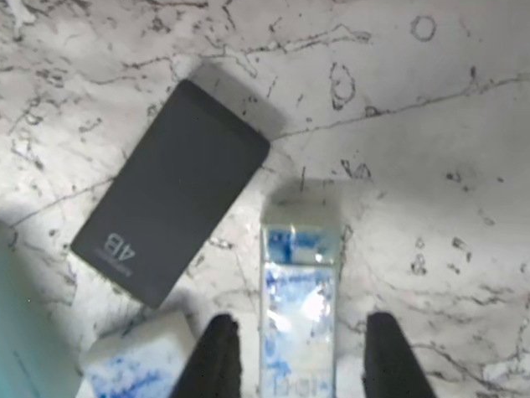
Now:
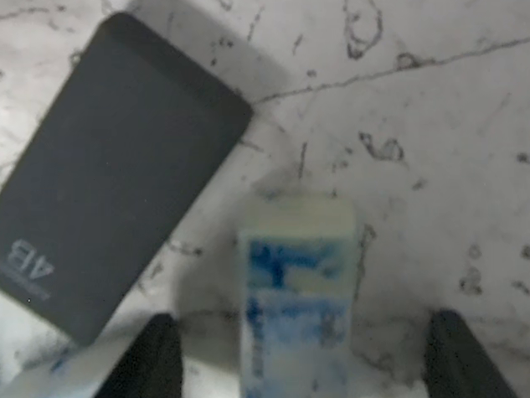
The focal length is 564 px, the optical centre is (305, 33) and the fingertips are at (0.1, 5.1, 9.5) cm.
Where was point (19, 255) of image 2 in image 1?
[112, 243]
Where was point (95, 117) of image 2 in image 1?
[168, 150]
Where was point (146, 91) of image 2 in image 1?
[203, 132]
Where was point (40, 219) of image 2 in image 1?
[127, 220]
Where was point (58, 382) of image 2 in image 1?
[129, 342]
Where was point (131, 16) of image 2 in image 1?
[190, 82]
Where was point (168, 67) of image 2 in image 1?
[219, 116]
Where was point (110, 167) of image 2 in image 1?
[176, 182]
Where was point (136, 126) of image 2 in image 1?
[195, 155]
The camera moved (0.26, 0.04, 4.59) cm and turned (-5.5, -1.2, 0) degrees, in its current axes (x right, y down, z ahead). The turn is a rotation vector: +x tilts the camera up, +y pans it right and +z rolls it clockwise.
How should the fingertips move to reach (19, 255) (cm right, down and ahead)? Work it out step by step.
Same point in image 1: (112, 243)
Lens distortion: small
With the camera's turn undone = (112, 243) rotated by (5.5, 1.2, 0) degrees = (131, 182)
Shift in x = 131 − 19 = 112 px
Pixels from centre = 131 − 305 = -174 px
Depth = (focal length × move right − pixels from centre × move ahead) / shift = (564 × 0.26 − (-174) × 4.59) / 112 = (146.64 − (-798.66)) / 112 = 945.3 / 112 = 8.4 cm
Right of the camera ≈ -4.3 cm
Down from the camera ≈ 3.1 cm
Offset = (right, down, depth) − fingertips = (-4.3, 3.1, 8.4) − (0.1, 5.1, 9.5) = (-4.4, -2.0, -1.1) cm
Between the fingers? no
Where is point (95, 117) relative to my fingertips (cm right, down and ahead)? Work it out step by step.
Same point in image 1: (168, 150)
Lens distortion: small
With the camera's turn undone = (168, 150) rotated by (5.5, 1.2, 0) degrees = (182, 94)
Shift in x = 182 − 95 = 87 px
Pixels from centre = 182 − 305 = -123 px
Depth = (focal length × move right − pixels from centre × move ahead) / shift = (564 × 0.26 − (-123) × 4.59) / 87 = (146.64 − (-564.57)) / 87 = 711.21 / 87 = 8.2 cm
Right of the camera = (x − centre x) × depth / focal length = (95 − 305) × 8.2 / 564 = -3.1 cm
Down from the camera = (y − centre y) × depth / focal length = (117 − 33) × 8.2 / 564 = 1.2 cm
Offset = (right, down, depth) − fingertips = (-3.1, 1.2, 8.2) − (0.1, 5.1, 9.5) = (-3.2, -3.9, -1.3) cm
Between the fingers? no
